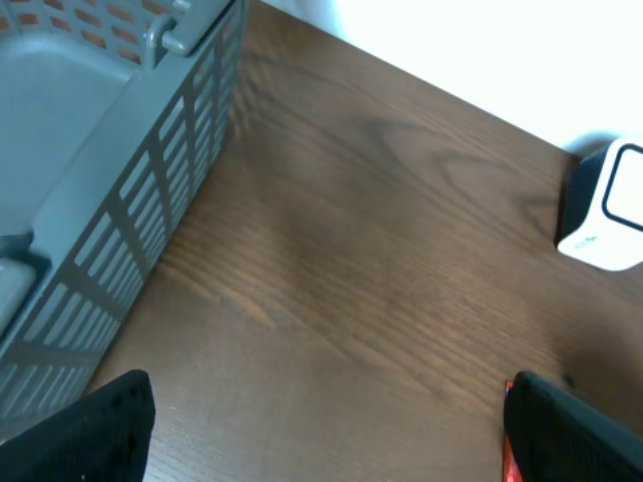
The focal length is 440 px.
What is the true 3D distance from pixel (x=421, y=62) to pixel (x=142, y=98)?

42.7 cm

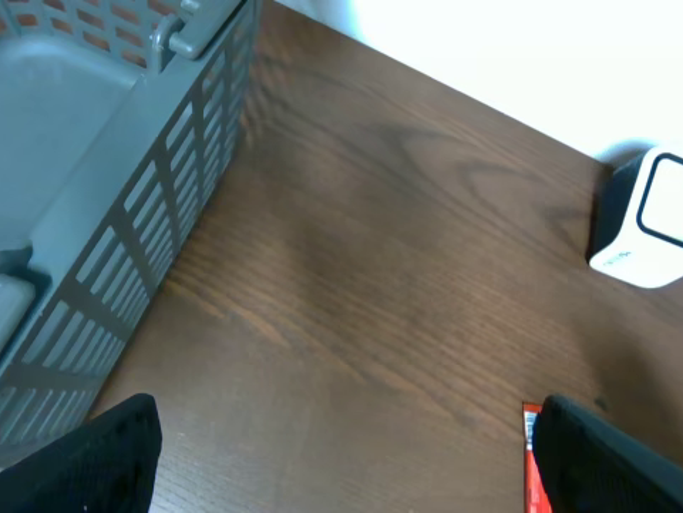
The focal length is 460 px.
What is the true 3D distance from pixel (x=382, y=354) to pixel (x=456, y=242)?

14.1 cm

